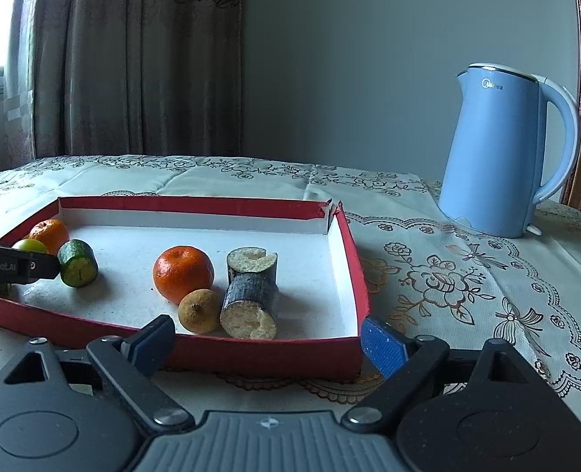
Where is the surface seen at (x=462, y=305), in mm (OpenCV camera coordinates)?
(144, 57, 245)

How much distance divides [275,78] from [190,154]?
44.0 cm

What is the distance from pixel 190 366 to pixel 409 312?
0.534ft

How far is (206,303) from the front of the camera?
0.19 meters

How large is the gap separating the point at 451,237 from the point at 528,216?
0.466 ft

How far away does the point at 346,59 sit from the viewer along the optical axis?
1005mm

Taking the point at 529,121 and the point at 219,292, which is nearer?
the point at 219,292

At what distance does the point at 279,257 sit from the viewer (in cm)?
29.0

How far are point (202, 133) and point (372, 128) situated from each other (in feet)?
2.08

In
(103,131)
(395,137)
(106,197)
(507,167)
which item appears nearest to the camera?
(106,197)

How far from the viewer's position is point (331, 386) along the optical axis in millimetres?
170

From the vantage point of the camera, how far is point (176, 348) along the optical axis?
6.21 inches

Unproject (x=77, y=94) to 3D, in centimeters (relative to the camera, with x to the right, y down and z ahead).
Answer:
(-55.0, -37.8, 67.6)

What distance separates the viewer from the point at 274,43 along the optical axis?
1111 millimetres

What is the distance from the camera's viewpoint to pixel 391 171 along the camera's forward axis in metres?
1.07

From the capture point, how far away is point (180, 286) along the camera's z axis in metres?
0.21

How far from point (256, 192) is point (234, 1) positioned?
110.3 cm

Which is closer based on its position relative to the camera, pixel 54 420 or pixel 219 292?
pixel 54 420

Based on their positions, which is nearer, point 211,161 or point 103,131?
point 211,161

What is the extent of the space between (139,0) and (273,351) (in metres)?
1.05

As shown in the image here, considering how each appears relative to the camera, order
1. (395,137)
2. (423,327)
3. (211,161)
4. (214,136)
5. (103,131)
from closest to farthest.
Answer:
(423,327) < (211,161) < (103,131) < (395,137) < (214,136)

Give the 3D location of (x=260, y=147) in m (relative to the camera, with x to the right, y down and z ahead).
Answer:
(-0.120, -0.356, 1.302)

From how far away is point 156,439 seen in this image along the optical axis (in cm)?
4.7
